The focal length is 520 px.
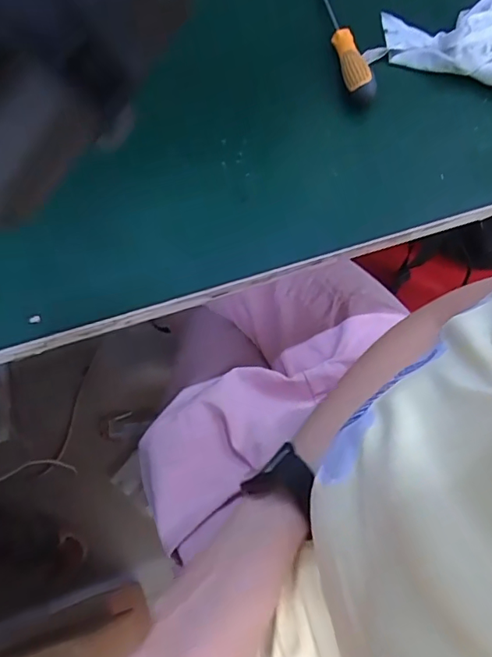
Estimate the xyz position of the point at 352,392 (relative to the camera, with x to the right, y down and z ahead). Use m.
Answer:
(0.082, 0.048, 0.401)

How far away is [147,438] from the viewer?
1.676ft

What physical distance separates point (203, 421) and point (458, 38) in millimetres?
446

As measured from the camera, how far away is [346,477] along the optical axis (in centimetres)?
23.6

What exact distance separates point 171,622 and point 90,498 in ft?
2.532

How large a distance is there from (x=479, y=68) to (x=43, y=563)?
3.240 ft

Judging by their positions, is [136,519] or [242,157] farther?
[136,519]

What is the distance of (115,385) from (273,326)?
63.5 centimetres

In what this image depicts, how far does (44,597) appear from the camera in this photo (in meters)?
0.969

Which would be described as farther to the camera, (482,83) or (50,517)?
(50,517)

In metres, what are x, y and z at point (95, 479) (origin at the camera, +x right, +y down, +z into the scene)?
(-0.290, 0.291, 1.058)

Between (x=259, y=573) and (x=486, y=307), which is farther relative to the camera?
(x=259, y=573)

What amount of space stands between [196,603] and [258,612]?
0.133 feet

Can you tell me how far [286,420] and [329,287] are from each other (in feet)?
0.481

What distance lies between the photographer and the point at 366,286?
571 millimetres

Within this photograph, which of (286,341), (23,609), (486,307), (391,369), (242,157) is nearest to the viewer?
(486,307)

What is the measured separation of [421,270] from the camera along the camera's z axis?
0.709m

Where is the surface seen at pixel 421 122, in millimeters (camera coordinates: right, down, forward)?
(172, -202, 492)

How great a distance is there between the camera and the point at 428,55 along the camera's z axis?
499 mm

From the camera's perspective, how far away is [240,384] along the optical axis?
531mm

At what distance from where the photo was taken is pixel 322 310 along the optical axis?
54.9cm

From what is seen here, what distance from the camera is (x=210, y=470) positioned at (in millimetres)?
475

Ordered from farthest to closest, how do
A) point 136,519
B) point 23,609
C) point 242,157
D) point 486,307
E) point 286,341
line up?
point 136,519, point 23,609, point 286,341, point 242,157, point 486,307
